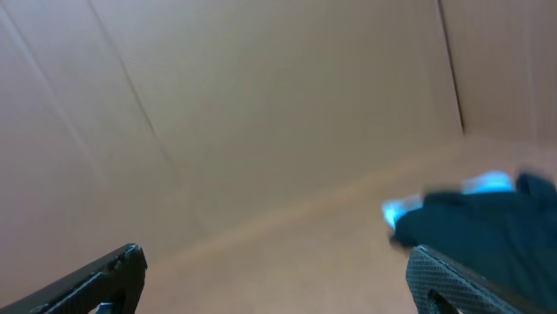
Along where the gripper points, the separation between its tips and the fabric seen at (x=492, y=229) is 18.5 centimeters.
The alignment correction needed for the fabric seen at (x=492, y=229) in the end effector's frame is 24.5 centimeters right and 13.8 centimeters down.
